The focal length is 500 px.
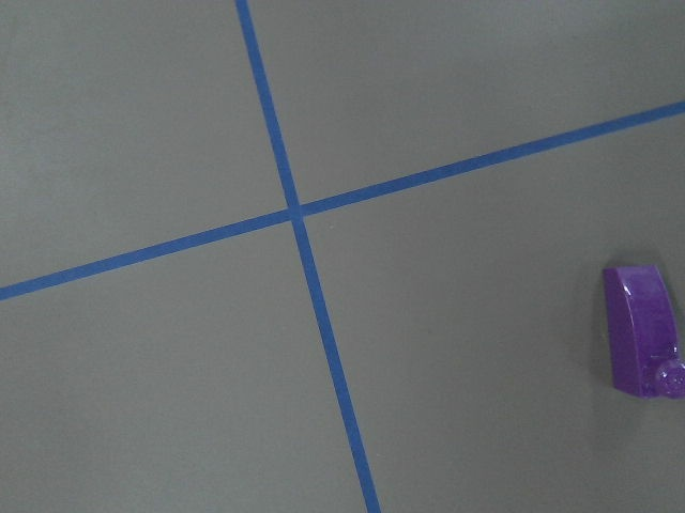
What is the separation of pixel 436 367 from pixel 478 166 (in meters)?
0.165

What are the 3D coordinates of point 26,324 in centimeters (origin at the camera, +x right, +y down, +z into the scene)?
(-25.7, 5.3, 40.3)

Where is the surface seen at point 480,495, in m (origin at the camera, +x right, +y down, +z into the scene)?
(0.106, 0.182, 0.384)

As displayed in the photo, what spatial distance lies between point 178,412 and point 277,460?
8.8cm

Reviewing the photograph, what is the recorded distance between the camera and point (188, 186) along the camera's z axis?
16.06 inches

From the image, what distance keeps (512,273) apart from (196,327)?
0.256 meters

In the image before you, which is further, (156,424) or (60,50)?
(60,50)

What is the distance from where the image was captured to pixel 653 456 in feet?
1.257

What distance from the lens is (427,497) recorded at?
0.385 meters

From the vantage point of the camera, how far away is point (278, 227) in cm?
40.3

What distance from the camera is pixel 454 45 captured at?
0.411 metres

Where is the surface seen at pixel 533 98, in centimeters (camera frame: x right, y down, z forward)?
(15.5, -13.1, 40.6)

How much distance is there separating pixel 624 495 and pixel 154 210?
433 millimetres

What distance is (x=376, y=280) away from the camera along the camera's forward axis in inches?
15.67

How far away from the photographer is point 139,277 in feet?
1.324

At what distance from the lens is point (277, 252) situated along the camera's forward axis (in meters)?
0.402

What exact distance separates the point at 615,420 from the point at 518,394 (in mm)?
78

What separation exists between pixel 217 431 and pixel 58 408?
0.428ft

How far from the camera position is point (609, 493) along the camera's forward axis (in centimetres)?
38.1
